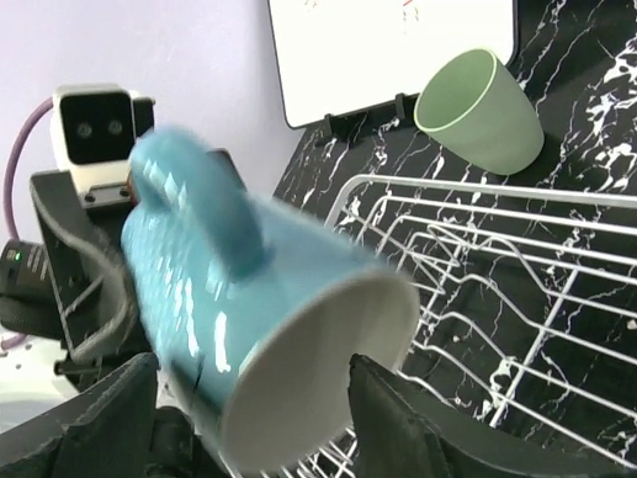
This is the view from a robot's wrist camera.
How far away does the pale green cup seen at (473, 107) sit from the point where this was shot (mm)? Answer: Around 380 mm.
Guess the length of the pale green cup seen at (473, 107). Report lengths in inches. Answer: Best guess, 4.6 in.
